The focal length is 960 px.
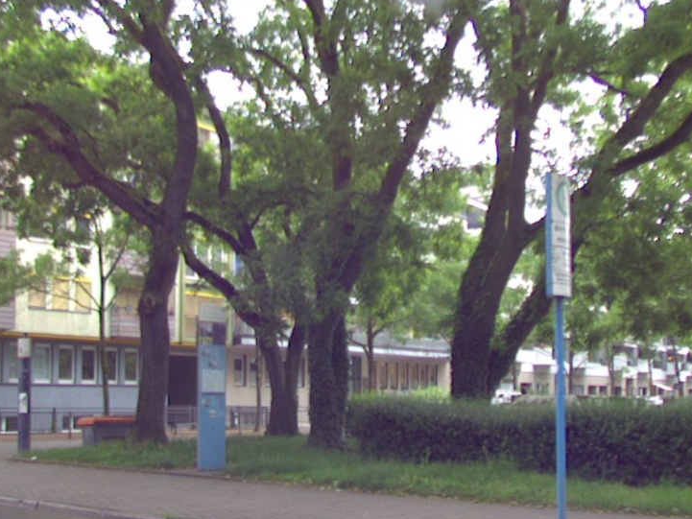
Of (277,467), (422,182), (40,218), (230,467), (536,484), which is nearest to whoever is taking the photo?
(536,484)

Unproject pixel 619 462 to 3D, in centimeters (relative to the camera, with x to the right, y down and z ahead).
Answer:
(404, 294, 1423)

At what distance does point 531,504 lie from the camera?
11.8 meters

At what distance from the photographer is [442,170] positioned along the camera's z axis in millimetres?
22825

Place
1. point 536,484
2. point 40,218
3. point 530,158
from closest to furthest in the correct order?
point 536,484 → point 530,158 → point 40,218

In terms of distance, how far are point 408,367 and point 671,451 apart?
52.5 m

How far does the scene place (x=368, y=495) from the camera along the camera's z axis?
13125mm

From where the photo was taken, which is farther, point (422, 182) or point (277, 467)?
point (422, 182)

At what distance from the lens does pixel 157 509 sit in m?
11.9

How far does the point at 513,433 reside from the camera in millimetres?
15088

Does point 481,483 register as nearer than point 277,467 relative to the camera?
Yes

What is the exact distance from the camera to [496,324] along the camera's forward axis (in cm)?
2127

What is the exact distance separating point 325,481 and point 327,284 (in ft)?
13.0

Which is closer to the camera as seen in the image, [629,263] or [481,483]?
[481,483]

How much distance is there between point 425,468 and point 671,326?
25.2 ft

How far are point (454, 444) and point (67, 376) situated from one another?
35392 mm

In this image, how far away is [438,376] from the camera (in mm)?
69028

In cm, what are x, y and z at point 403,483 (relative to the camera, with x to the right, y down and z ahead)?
(79, 304, 1316)

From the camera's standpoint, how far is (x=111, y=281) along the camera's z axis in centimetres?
3745

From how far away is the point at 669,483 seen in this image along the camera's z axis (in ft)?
39.4

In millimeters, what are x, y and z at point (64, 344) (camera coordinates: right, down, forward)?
(-12752, 3760, 42564)

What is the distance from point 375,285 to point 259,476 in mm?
9923

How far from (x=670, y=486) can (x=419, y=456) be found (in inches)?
200
